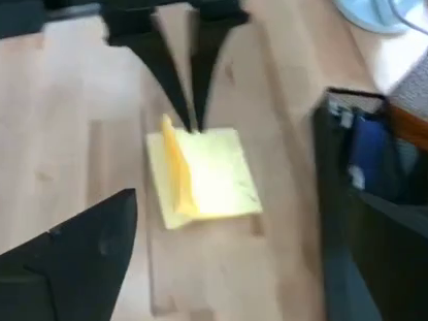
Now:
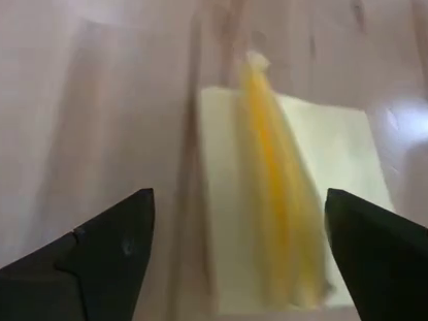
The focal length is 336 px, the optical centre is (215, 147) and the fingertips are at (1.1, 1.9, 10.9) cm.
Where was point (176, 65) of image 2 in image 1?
[135, 131]
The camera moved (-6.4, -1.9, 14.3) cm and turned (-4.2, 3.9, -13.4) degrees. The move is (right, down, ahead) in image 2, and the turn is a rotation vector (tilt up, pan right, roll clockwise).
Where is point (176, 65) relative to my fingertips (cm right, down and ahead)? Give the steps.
In image 1: (135, 131)
Lens distortion: small
Corrected for the turn = (135, 131) rotated by (4.2, -3.9, 13.4) degrees = (119, 85)
Disparity in x = 119 - 176 = -57 px
Pixels from centre = 119 - 215 = -96 px
Depth = (focal length * move right - pixels from centre * move ahead) / disparity = (336 * (-6.4) - (-96) * 14.3) / (-57) = (-2150.4 - (-1372.8)) / (-57) = -777.6 / (-57) = 13.6 cm
Right of the camera = (x - centre x) * depth / focal length = (176 - 215) * 13.6 / 336 = -1.6 cm
Down from the camera = (y - centre y) * depth / focal length = (65 - 147) * 13.6 / 336 = -3.3 cm
Offset = (right, down, depth) - fingertips = (-1.6, -3.3, 13.6) - (1.1, 1.9, 10.9) = (-2.7, -5.2, 2.7) cm
Is that point where the fingertips would close? no
